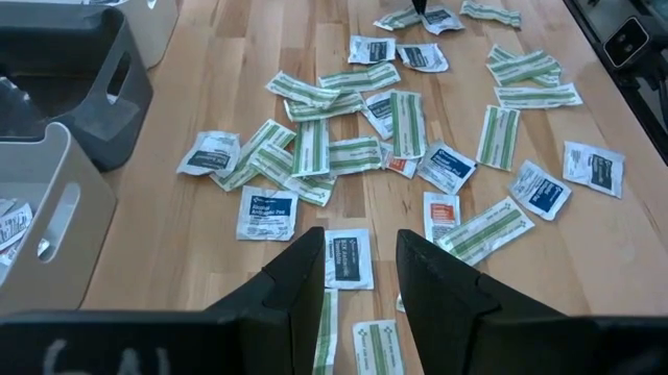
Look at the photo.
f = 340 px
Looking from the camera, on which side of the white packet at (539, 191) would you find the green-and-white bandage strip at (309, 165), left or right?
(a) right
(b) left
b
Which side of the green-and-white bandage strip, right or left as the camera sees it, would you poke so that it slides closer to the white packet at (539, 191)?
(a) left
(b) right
a
